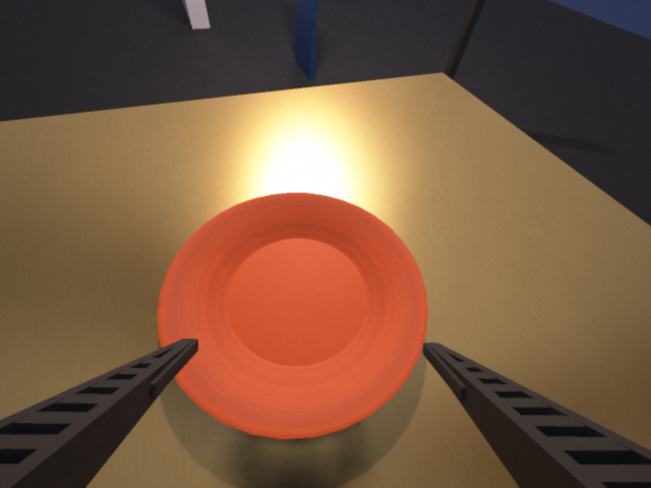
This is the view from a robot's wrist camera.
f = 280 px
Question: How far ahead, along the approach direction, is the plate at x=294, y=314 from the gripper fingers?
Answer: 11.4 centimetres

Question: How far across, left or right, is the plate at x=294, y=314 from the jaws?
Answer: 1.6 centimetres to the left

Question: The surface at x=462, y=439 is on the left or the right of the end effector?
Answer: right

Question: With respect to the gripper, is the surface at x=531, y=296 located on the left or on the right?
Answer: right

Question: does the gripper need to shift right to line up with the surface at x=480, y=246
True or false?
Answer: true

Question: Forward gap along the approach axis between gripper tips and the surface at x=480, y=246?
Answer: 17.5 centimetres

